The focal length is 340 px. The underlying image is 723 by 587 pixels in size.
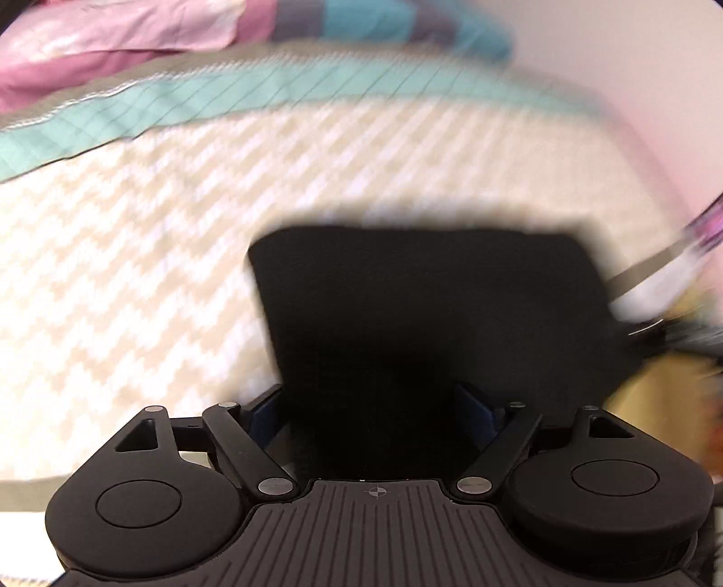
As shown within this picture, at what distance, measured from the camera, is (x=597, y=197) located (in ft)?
1.147

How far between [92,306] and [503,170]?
1.251 ft

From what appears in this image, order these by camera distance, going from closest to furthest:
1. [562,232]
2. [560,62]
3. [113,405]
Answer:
[113,405] < [562,232] < [560,62]

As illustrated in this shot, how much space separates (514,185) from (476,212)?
0.080 metres

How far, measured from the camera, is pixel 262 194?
0.231m

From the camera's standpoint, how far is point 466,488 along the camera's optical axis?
0.201ft

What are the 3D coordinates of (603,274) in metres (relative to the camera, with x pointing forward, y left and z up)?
(0.279, -0.230, 0.030)

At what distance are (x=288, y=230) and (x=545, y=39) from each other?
1123 mm

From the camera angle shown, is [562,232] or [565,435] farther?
[562,232]

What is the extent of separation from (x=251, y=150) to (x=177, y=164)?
0.063 meters

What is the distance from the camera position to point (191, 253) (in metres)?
0.203

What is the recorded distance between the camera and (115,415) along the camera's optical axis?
149 mm

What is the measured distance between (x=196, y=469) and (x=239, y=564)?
31 mm

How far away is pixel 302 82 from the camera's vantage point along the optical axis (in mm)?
294

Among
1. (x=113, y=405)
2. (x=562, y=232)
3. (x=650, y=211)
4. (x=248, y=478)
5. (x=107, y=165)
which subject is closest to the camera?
(x=248, y=478)

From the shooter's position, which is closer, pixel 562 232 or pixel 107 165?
pixel 107 165

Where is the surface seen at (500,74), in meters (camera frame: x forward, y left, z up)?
(0.431, -0.211, 0.379)

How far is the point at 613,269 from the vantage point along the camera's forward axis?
0.948 feet

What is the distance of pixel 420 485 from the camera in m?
0.063

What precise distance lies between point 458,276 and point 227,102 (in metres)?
0.266

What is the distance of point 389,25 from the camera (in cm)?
65.4

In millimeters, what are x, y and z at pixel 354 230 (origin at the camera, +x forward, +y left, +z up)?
(235, 13, 53)
